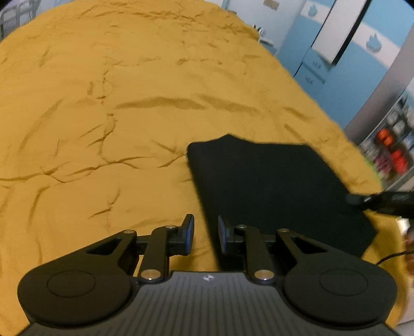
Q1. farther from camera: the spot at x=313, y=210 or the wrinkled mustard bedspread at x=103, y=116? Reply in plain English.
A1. Between the spot at x=313, y=210 and the wrinkled mustard bedspread at x=103, y=116, the greater distance from the camera belongs to the wrinkled mustard bedspread at x=103, y=116.

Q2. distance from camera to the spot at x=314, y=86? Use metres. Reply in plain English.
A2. From the viewpoint of this photo, the spot at x=314, y=86 is 1.398 metres away.

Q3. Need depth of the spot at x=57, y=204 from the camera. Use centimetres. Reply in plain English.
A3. The spot at x=57, y=204 is at a depth of 16.3 centimetres.

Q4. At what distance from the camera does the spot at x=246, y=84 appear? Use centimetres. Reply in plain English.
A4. The range from the camera to the spot at x=246, y=84 is 44.2 centimetres.

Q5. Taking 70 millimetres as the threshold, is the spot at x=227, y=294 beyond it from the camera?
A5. No.

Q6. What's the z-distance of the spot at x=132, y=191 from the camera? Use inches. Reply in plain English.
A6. The range from the camera to the spot at x=132, y=191 is 8.0 inches.

